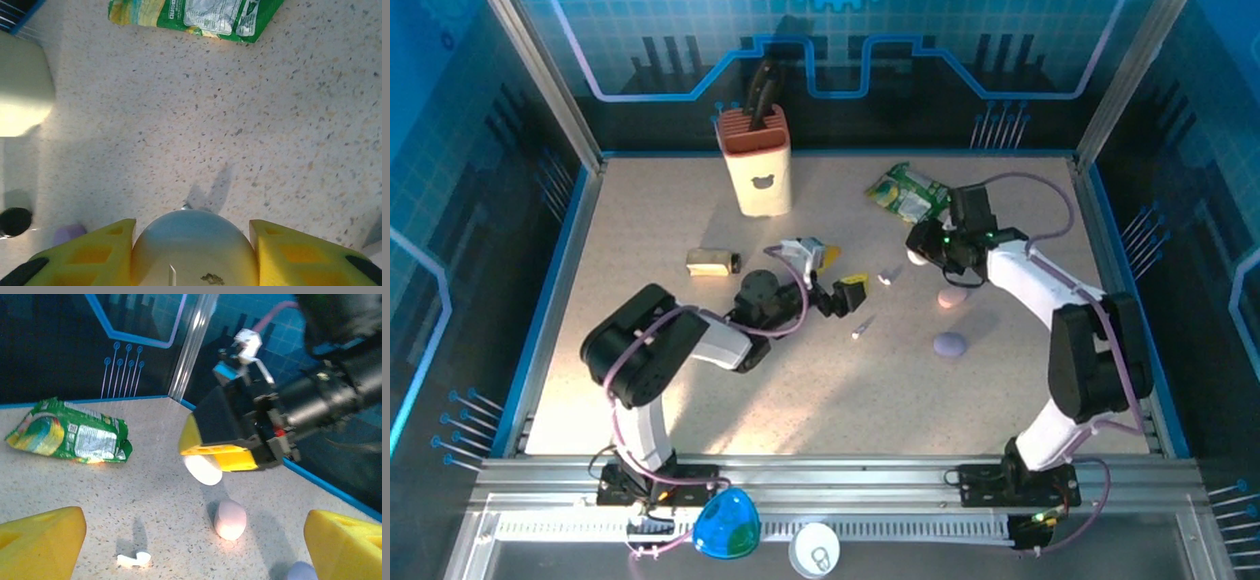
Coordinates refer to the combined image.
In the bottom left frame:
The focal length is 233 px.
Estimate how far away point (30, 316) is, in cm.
39.0
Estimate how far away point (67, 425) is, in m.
0.349
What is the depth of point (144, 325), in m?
0.580
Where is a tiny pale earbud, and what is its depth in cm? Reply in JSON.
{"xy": [133, 561], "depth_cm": 23.1}
